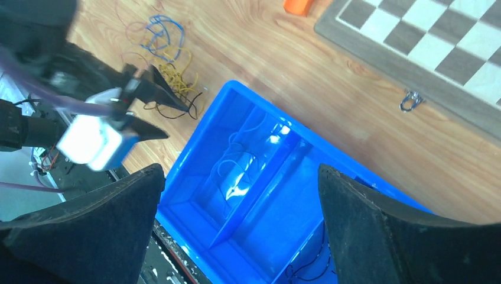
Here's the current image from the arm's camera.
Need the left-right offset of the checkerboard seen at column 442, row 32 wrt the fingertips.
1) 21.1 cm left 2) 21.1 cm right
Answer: 2
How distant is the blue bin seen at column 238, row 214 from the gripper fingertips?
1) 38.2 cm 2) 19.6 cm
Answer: 2
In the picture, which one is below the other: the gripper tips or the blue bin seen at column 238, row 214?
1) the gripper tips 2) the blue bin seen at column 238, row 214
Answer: 2
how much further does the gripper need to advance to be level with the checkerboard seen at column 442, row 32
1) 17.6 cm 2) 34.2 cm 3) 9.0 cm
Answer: 1
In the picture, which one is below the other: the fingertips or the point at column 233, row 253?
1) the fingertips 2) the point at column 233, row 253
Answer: 2
